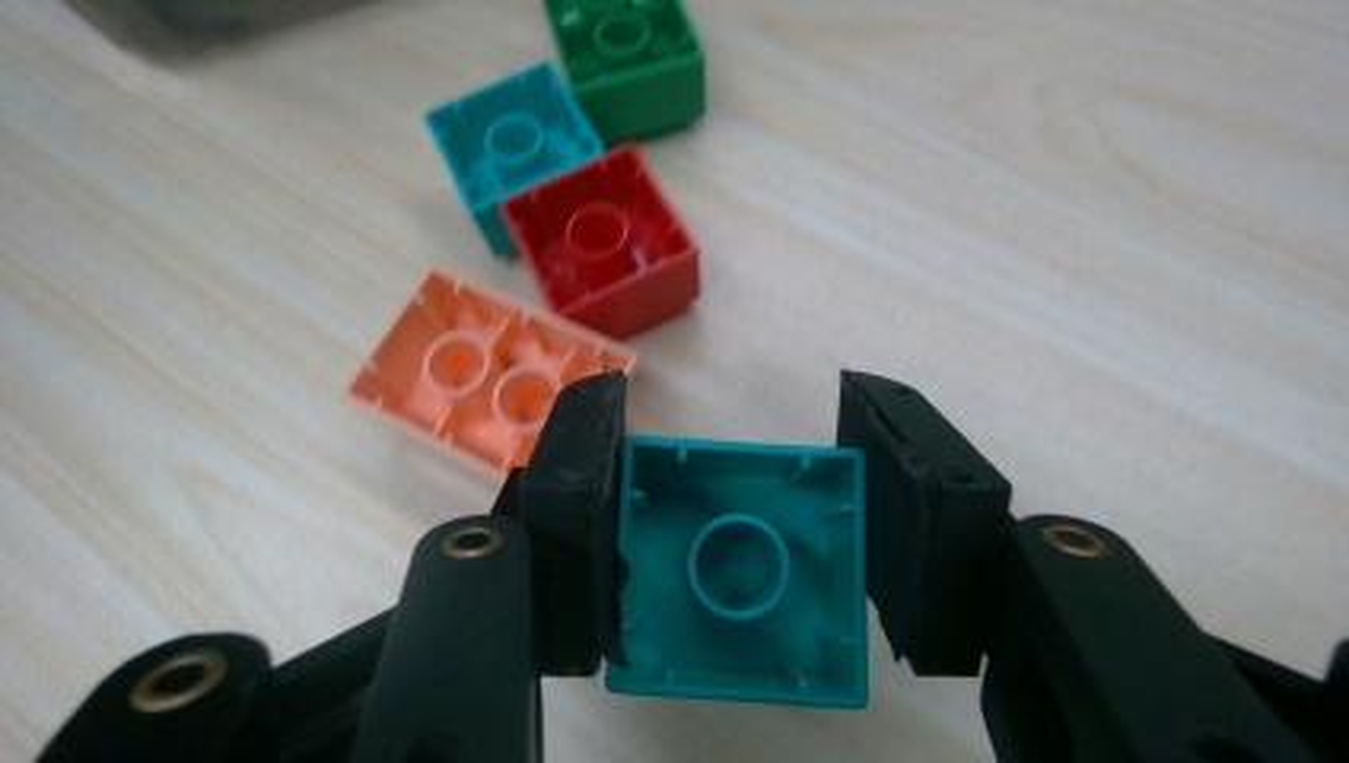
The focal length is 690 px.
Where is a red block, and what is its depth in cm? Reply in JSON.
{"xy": [602, 240], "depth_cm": 14.8}
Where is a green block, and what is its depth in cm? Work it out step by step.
Location: (625, 52)
Opposite edges: (564, 71), (704, 71)
Size in the image = 704 - 564 = 140 px
Physical size: about 3.2 cm
Distance from the camera = focal length * physical size / size in the image = 690 * 3.2 / 140 = 15.8 cm
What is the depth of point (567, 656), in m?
0.077
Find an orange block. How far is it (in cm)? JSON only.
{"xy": [485, 376], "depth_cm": 13.2}
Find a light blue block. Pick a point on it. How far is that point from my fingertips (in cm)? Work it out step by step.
Where the fingertips would meet: at (728, 421), depth: about 11.2 cm
Light blue block: at (510, 154), depth: about 15.9 cm
Ahead = object depth - fingertip depth = 15.9 - 11.2 = 4.7 cm
Right of the fingertips: about -4.6 cm
Down from the fingertips: about -5.9 cm
Total distance = sqrt(ahead^2 + right^2 + down^2) = sqrt(4.7^2 + (-4.6)^2 + (-5.9)^2) = 8.8 cm
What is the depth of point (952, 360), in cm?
15.0
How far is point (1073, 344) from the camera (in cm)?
14.9
